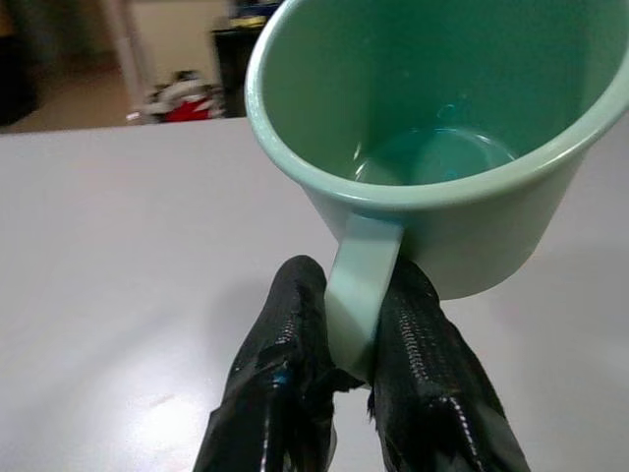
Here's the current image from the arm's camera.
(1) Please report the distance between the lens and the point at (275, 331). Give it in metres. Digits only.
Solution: 0.065
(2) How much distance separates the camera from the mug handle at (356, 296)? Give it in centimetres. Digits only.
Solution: 7.7
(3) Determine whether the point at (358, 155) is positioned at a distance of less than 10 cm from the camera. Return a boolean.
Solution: False
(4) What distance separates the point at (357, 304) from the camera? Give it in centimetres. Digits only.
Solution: 7.6
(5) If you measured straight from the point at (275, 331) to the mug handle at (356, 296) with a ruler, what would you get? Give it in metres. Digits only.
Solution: 0.019
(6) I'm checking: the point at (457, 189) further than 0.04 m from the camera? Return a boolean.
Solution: True
